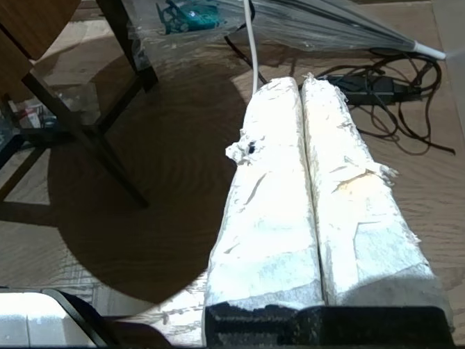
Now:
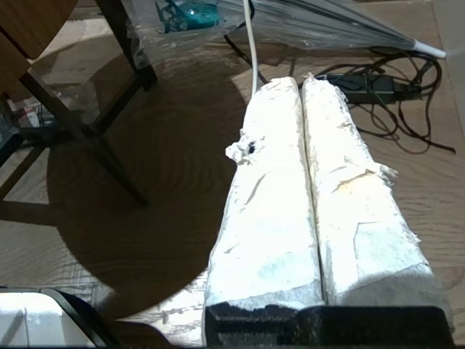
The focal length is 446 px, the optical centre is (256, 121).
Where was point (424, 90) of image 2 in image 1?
[424, 92]
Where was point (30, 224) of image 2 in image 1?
[31, 225]
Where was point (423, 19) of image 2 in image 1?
[423, 21]
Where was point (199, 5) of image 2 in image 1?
[200, 6]
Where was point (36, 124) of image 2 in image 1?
[37, 125]
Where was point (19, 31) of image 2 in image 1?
[21, 32]
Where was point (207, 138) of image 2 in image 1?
[208, 139]
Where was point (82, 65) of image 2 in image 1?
[83, 66]
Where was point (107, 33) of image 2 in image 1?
[108, 34]
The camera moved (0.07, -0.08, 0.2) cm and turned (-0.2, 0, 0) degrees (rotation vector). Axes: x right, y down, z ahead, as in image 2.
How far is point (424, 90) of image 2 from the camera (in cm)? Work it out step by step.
In image 1: (424, 92)
Lens distortion: small
Corrected for the turn = (424, 92) rotated by (0.2, 0, 0) degrees = (424, 90)
Shift in x = 424 - 424 = 0 px, too small to triangulate
Estimated depth ≈ 75.8 cm
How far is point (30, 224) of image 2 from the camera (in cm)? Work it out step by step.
In image 1: (31, 225)
Lens distortion: small
Corrected for the turn = (31, 225) rotated by (0.2, 0, 0) degrees = (31, 223)
Shift in x = 31 - 30 = 1 px, too small to triangulate
Estimated depth ≈ 71.3 cm
